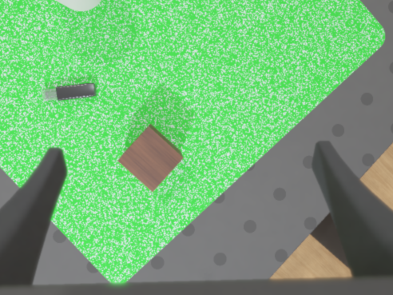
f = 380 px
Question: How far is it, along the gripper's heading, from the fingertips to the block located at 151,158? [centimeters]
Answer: 18.7 cm.

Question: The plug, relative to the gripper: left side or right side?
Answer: Left.

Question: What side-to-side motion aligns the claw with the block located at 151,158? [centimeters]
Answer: 3.4 cm left.

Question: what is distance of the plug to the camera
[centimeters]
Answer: 40.1 cm.

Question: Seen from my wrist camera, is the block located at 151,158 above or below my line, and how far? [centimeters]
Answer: 15.0 cm down.

